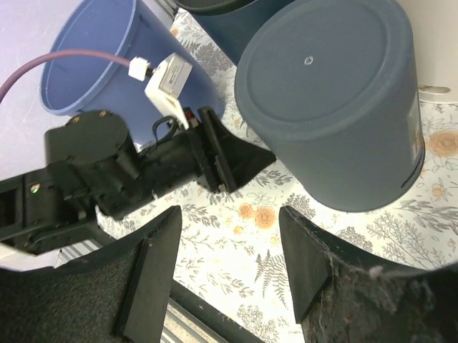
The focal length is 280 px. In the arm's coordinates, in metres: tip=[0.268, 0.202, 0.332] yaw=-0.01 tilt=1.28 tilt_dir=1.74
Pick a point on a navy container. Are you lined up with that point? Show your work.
Navy container: pixel (231, 21)
Spot straight below the gripper: (348, 253)
Gap right in the picture ~ -0.052 m
Gap up in the picture ~ 0.252 m
Picture right, in the arm's axes = (cos(yaw), sin(yaw)) = (cos(-0.01), sin(-0.01)) = (1.000, -0.010)
Picture up, in the arm's axes = (-sin(yaw), cos(yaw)) = (0.010, 1.000)
Move = gap right * picture right + gap up * picture up = -0.052 * (1.000, -0.010) + 0.252 * (0.010, 1.000) = (-0.049, 0.253) m
Target = tip + move = (0.268, 0.202) + (-0.049, 0.253) = (0.219, 0.455) m
Distance to move = sqrt((-0.049)**2 + 0.253**2) = 0.258 m
Lined up (within 0.02 m)? 0.258 >= 0.02, so no
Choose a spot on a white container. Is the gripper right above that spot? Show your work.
White container: pixel (433, 18)
Spot straight below the gripper: (348, 253)
Gap right in the picture ~ 0.146 m
Gap up in the picture ~ 0.223 m
Picture right, in the arm's axes = (cos(yaw), sin(yaw)) = (cos(-0.01), sin(-0.01)) = (1.000, -0.010)
Picture up, in the arm's axes = (-sin(yaw), cos(yaw)) = (0.010, 1.000)
Move = gap right * picture right + gap up * picture up = 0.146 * (1.000, -0.010) + 0.223 * (0.010, 1.000) = (0.148, 0.222) m
Target = tip + move = (0.268, 0.202) + (0.148, 0.222) = (0.416, 0.424) m
Distance to move = sqrt(0.148**2 + 0.222**2) = 0.267 m
Lined up (within 0.02 m)? 0.267 >= 0.02, so no
